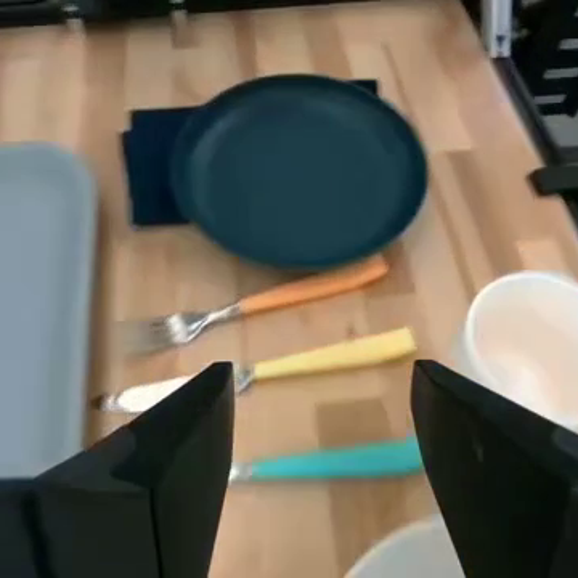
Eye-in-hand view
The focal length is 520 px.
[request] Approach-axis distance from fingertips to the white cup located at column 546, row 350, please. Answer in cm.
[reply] 15.0 cm
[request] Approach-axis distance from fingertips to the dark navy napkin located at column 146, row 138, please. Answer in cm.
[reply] 37.3 cm
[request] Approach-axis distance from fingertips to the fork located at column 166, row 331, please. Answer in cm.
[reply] 24.0 cm
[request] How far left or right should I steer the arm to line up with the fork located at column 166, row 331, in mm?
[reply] left: 93 mm
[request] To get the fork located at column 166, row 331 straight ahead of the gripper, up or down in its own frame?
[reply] down
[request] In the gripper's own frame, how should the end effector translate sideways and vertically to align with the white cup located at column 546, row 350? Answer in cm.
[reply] right: 12.9 cm / down: 6.5 cm
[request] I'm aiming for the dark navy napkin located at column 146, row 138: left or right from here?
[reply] left
